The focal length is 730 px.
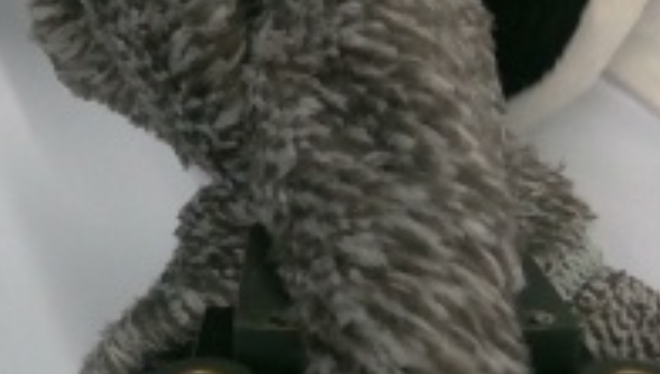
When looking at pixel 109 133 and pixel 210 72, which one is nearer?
pixel 210 72

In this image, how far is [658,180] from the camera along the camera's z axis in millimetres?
219

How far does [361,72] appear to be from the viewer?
0.08 m

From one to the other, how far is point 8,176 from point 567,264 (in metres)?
0.18

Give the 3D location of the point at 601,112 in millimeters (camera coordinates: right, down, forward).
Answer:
(85, -23, 234)

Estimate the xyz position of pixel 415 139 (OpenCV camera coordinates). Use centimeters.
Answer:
(0.9, -0.5, 8.1)

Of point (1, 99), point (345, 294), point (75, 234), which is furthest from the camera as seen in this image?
point (1, 99)

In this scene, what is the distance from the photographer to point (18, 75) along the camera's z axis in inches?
10.29

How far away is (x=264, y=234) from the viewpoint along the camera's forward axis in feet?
0.31

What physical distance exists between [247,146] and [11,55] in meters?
0.21

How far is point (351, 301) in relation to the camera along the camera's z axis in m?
0.07

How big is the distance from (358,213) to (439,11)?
0.03m

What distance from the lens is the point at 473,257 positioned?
0.251 ft

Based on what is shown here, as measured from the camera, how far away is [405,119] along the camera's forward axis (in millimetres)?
82

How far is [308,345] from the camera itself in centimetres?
7.7

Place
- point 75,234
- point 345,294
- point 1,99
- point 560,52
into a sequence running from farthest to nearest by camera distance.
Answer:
1. point 1,99
2. point 75,234
3. point 560,52
4. point 345,294

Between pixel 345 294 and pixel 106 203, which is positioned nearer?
pixel 345 294

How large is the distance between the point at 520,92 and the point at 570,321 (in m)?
0.12

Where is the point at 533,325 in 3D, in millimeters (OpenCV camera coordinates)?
(22, 15, 79)

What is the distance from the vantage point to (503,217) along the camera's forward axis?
81 millimetres

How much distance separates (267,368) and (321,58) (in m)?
0.04

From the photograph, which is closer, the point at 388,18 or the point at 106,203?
the point at 388,18

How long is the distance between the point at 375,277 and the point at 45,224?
0.18m
